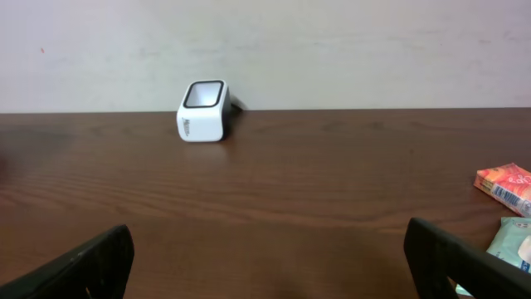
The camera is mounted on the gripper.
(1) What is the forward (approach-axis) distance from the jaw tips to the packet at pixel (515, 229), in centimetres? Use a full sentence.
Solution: The remaining forward travel before the fingers are even with the packet at pixel (515, 229) is 14.4 cm.
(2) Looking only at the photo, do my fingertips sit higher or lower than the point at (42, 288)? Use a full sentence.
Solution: In the photo, the fingertips appear higher than the point at (42, 288).
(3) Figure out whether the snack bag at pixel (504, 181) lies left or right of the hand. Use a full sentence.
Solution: Horizontally, the snack bag at pixel (504, 181) is offset from the gripper to the right.
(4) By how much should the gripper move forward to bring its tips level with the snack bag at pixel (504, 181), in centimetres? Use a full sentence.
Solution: In the pointing direction, the distance still to close between the jaws and the snack bag at pixel (504, 181) is 21.2 cm.
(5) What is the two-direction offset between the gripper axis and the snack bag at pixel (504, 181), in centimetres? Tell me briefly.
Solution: You'd move 29.6 cm right and 10.2 cm down.
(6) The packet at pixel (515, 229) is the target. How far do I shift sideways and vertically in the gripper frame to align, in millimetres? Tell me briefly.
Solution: Move the gripper 257 mm right and 117 mm down.
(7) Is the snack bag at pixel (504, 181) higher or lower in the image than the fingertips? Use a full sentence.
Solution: In the image, the snack bag at pixel (504, 181) appears higher than the fingertips.
